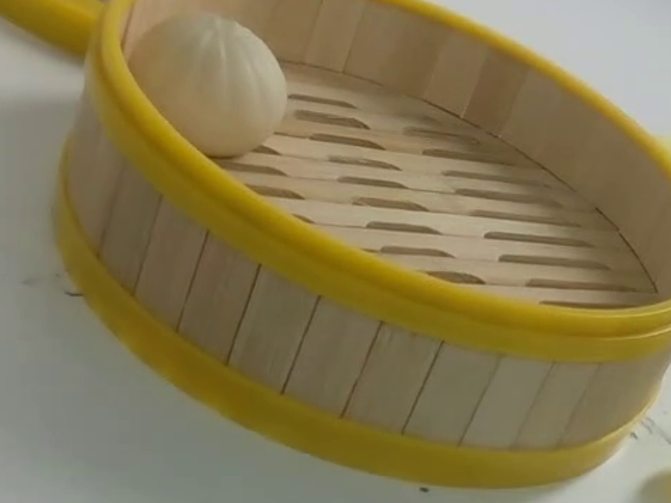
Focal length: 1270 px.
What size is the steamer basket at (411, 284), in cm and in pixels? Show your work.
Physical size ≈ 20.0 cm
Edges: (84, 93), (664, 370)
Apparent size = √((664 − 84)² + (370 − 93)²) = 643 px
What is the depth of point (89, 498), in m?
0.328
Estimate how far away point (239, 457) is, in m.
0.365
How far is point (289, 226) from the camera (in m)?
0.343
